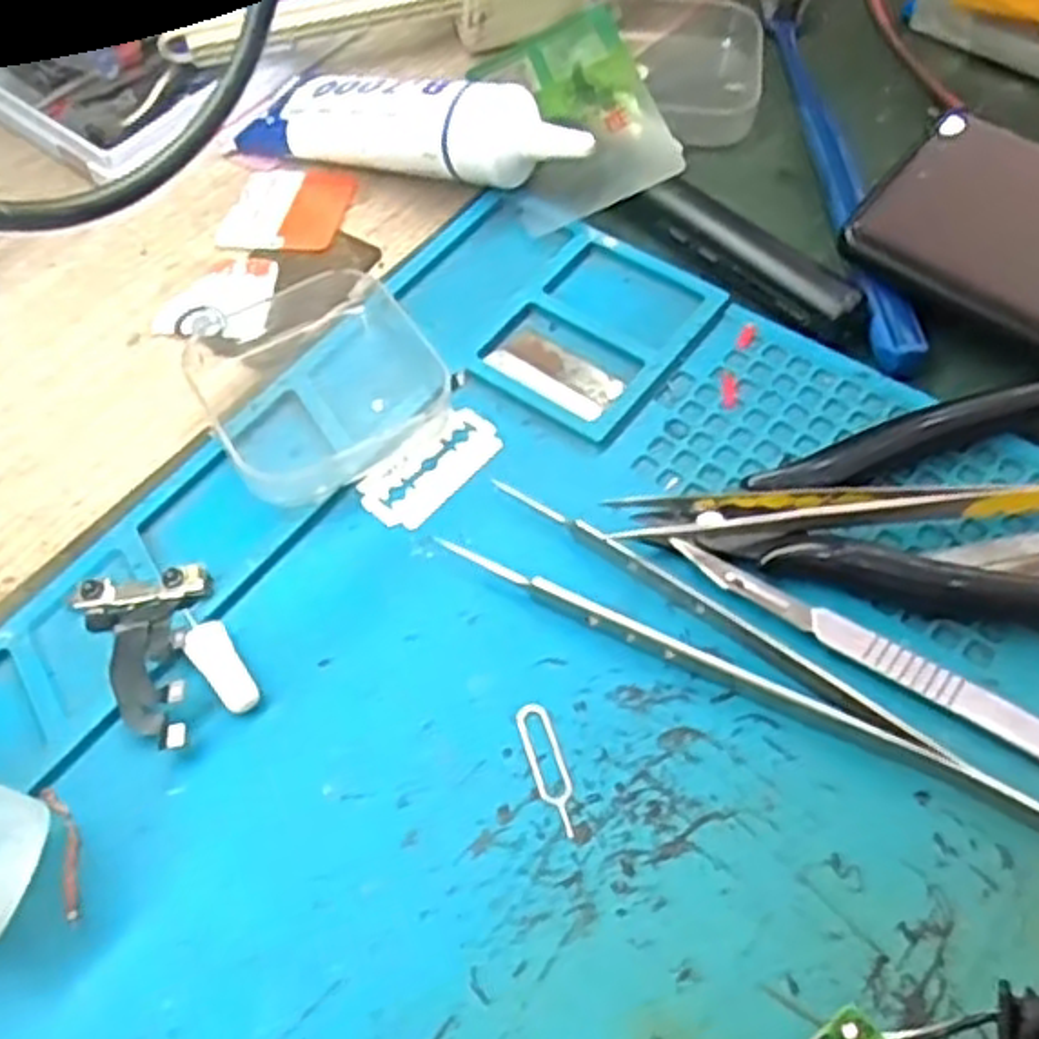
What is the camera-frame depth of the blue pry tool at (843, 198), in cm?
33.6
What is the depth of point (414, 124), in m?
0.323
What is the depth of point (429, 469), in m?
0.283
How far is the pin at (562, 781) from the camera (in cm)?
24.0
